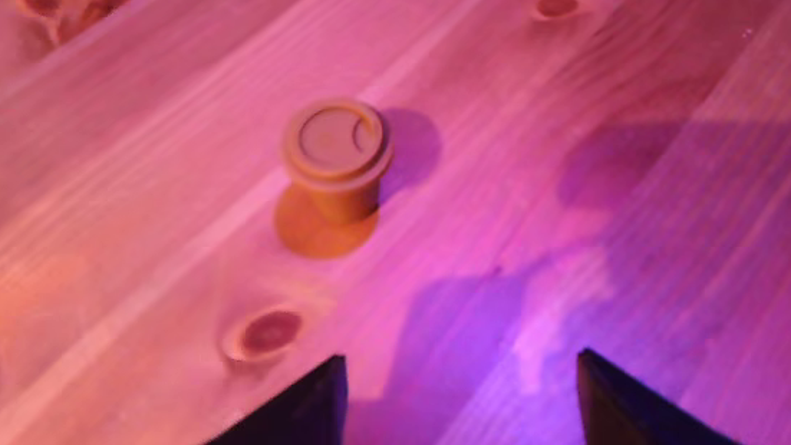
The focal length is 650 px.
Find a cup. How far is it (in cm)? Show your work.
Pixel: (338, 151)
Opposite edges: (306, 108), (377, 202)
Apparent span = √((377 - 306)² + (202 - 108)²) = 118 px
Actual span ≈ 3.4 cm
Distance from the camera = focal length × actual span / apparent span = 650 × 3.4 / 118 = 18.7 cm
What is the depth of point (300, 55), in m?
0.229
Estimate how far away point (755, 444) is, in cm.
17.1
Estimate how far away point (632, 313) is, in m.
0.187
